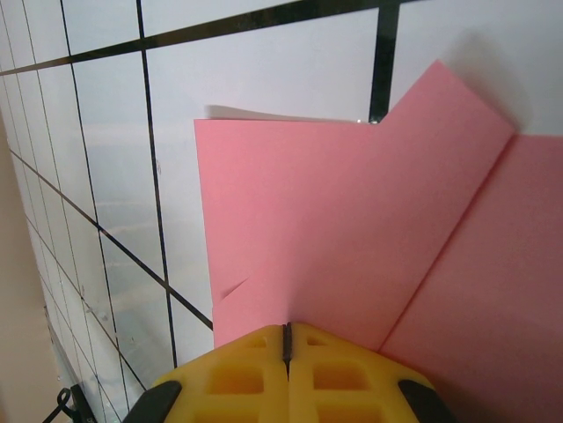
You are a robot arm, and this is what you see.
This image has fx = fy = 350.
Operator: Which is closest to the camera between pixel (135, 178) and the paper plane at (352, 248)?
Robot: paper plane at (352, 248)
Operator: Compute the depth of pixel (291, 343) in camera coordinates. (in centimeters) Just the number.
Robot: 7.7
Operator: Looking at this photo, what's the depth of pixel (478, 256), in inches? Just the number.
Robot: 2.2
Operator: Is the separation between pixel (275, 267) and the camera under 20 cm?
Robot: yes
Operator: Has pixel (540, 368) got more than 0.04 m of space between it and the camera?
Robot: yes
